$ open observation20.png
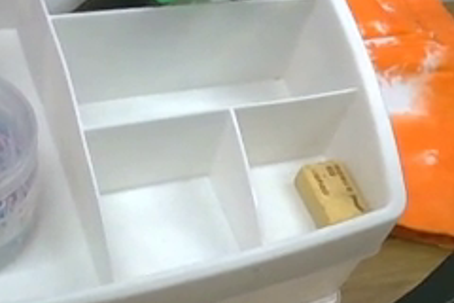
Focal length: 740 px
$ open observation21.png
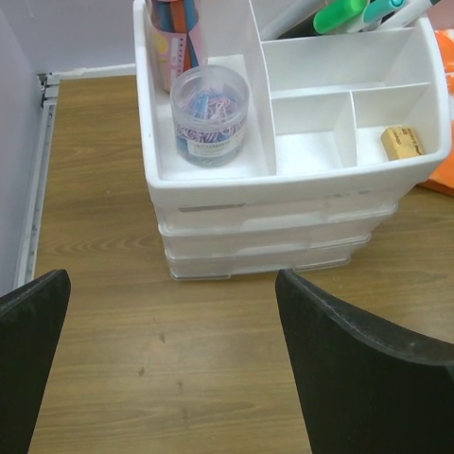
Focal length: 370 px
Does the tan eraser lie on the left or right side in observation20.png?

right

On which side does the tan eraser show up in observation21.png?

right

